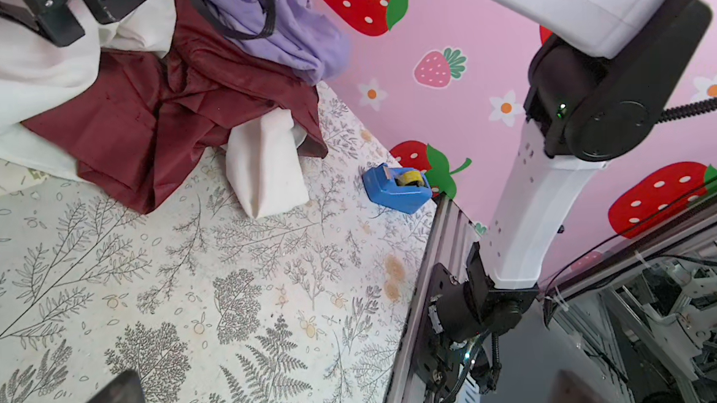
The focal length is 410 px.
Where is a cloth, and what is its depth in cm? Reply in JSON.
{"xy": [155, 111], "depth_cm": 41.9}
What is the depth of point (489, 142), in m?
0.753
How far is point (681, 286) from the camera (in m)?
1.074
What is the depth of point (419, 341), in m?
0.512
